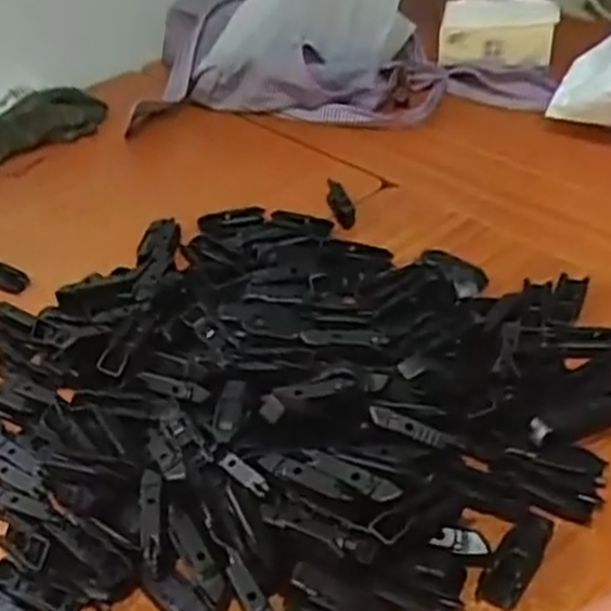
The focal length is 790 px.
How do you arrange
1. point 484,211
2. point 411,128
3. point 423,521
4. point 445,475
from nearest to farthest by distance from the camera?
point 423,521
point 445,475
point 484,211
point 411,128

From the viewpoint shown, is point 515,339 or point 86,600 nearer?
point 86,600

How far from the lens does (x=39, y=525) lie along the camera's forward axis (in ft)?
1.554

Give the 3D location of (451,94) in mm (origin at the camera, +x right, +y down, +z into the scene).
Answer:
(170, -248, 969)

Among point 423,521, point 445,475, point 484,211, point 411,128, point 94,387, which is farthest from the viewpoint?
point 411,128

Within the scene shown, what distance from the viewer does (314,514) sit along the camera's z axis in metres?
0.473

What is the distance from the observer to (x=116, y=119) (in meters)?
1.021

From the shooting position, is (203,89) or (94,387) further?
(203,89)

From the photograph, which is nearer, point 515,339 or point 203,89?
point 515,339

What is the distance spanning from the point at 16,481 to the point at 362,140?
1.828ft

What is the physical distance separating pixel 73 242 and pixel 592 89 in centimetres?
58.9

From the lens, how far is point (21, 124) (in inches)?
36.14

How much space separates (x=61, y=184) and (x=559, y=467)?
2.243 ft

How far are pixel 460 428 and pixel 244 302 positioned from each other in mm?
208

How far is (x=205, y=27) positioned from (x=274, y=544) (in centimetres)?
78.2

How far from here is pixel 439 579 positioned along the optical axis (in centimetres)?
45.0

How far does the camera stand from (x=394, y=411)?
0.537 m

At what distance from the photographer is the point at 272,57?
967mm

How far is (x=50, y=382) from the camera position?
0.614 meters

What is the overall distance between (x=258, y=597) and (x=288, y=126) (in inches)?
24.27

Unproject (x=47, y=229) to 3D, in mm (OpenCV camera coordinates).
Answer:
(-314, -93, 943)

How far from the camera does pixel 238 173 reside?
102.9 cm

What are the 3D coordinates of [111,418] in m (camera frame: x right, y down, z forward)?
(-0.138, 0.080, 0.547)
